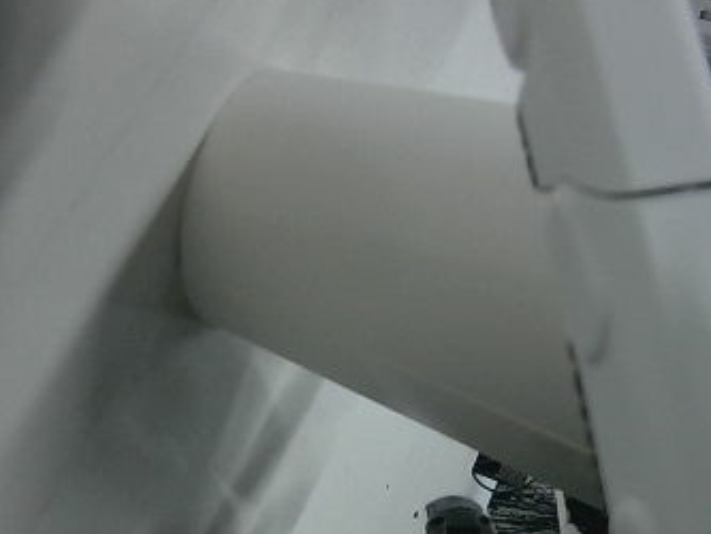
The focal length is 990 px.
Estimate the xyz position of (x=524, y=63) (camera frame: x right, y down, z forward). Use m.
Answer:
(0.016, -0.019, 0.097)

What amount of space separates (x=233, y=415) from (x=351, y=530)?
13.0cm

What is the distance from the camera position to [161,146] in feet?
0.550

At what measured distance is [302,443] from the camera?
10.61 inches

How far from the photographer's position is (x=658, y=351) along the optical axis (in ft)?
0.257

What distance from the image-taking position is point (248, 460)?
24.0 centimetres

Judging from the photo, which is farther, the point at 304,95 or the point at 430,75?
the point at 430,75

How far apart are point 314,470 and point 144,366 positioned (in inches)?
4.57

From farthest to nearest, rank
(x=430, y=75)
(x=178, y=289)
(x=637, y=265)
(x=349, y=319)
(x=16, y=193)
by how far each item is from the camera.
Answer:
(x=430, y=75)
(x=178, y=289)
(x=349, y=319)
(x=16, y=193)
(x=637, y=265)

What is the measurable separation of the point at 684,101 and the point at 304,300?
0.089 metres

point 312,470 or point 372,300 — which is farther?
point 312,470

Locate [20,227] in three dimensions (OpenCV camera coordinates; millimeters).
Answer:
(-47, -5, 141)

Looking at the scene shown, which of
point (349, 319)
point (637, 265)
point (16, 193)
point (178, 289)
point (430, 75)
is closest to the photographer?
point (637, 265)

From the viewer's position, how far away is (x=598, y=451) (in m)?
0.082

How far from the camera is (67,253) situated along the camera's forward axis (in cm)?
15.3

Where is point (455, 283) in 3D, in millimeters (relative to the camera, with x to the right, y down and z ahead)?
(15, 2, 147)

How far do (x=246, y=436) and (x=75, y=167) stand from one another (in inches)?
4.07

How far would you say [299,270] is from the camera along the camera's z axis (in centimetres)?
16.3

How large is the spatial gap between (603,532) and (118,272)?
96mm

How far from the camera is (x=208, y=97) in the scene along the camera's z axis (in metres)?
0.176

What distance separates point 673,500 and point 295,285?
9.8cm

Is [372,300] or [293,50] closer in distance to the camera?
[372,300]

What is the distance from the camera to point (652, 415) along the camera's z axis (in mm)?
77
